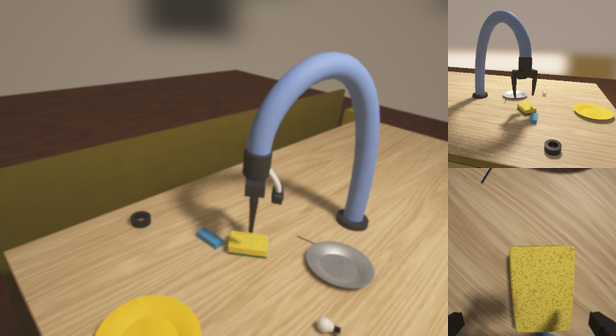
- farther target (the sponge at (x=542, y=287), the spot at (x=521, y=243)): the spot at (x=521, y=243)
- the spot at (x=481, y=240) z distance from camera: 15.2 centimetres
- estimated depth of the spot at (x=522, y=236): 15.0 centimetres
- camera depth of the spot at (x=461, y=256): 15.5 centimetres
